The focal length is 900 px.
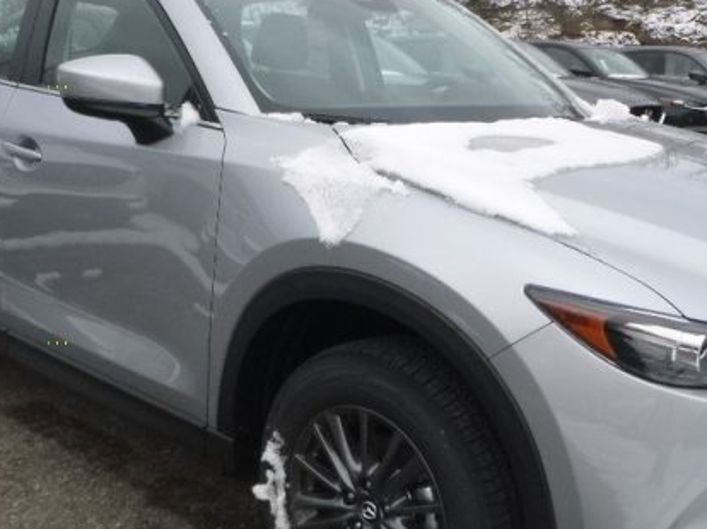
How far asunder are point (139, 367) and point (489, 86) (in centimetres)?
139

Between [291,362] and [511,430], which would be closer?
[511,430]

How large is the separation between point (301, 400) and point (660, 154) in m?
1.16

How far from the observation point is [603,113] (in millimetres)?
3012

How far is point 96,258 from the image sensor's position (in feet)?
8.57

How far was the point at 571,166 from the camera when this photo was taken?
2145 mm

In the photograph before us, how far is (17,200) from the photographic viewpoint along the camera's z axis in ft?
9.43

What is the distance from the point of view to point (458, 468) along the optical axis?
1.80m

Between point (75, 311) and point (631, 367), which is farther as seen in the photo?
point (75, 311)

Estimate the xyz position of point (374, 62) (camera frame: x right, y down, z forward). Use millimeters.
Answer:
(67, -620, 2759)

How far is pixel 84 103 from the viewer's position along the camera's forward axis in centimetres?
233

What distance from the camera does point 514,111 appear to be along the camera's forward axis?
274 centimetres

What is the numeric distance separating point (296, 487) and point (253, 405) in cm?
26

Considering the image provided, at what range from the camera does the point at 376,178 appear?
6.58 ft

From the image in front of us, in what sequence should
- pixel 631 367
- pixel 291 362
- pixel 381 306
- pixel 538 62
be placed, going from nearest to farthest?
pixel 631 367 → pixel 381 306 → pixel 291 362 → pixel 538 62

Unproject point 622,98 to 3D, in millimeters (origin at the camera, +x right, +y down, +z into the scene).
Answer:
(2857, -1768, 9454)

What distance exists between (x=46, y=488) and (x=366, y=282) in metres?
1.55

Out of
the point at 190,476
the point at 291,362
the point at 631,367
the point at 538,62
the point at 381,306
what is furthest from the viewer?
the point at 538,62

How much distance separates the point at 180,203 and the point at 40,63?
95 centimetres

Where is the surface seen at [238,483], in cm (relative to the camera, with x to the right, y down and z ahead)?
(-37, 70, 291)

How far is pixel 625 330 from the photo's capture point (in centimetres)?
161

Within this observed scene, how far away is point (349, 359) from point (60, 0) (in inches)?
66.7

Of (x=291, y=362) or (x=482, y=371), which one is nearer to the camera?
(x=482, y=371)
